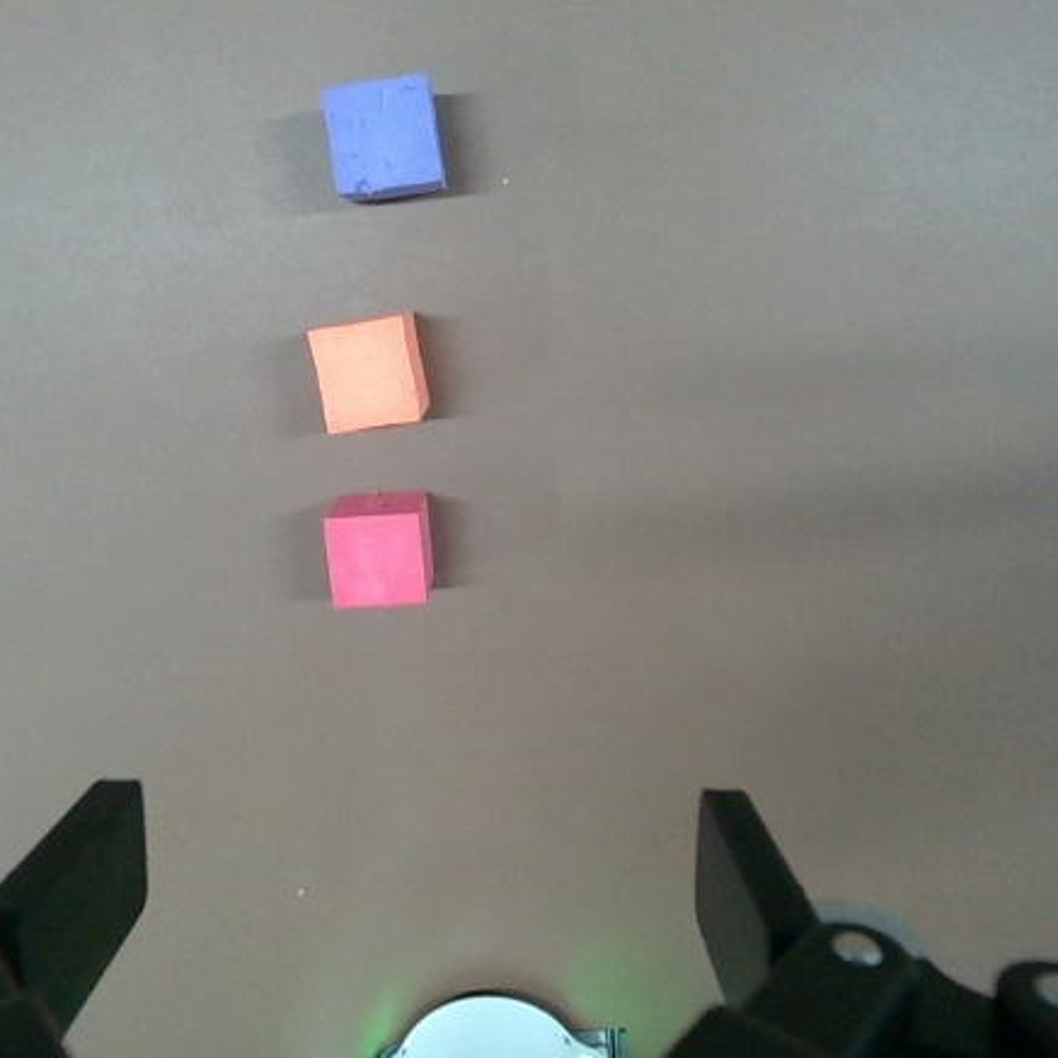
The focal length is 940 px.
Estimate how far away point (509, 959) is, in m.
0.716
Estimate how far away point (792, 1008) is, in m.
0.094
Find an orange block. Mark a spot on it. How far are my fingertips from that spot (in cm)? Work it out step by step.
Where the fingertips would meet: at (423, 842), depth ~ 16.4 cm
Orange block: at (369, 361), depth ~ 56.0 cm
Forward = object depth - fingertip depth = 56.0 - 16.4 = 39.6 cm
Right of the fingertips ~ -5.7 cm
Down from the fingertips ~ -13.7 cm
Straight-line distance = sqrt(forward**2 + right**2 + down**2) = sqrt(39.6**2 + (-5.7)**2 + (-13.7)**2) = 42.3 cm
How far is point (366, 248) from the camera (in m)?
0.603
